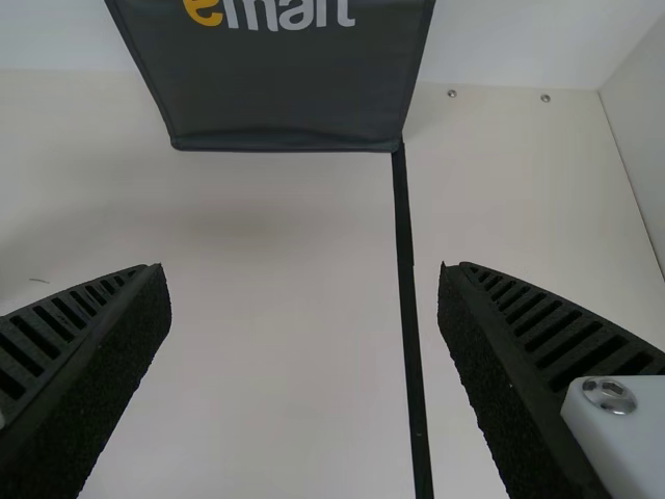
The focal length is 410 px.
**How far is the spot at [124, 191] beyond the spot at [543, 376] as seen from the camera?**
Roughly 42.5 cm.

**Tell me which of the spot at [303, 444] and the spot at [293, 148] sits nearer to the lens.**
The spot at [303, 444].

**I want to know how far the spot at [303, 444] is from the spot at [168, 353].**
Roughly 16.4 cm.

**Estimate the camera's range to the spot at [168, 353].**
Roughly 41.8 cm.

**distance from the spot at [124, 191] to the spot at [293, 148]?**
Roughly 21.5 cm.

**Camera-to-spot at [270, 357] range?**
Roughly 42.2 cm.

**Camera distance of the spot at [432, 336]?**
Roughly 44.0 cm.

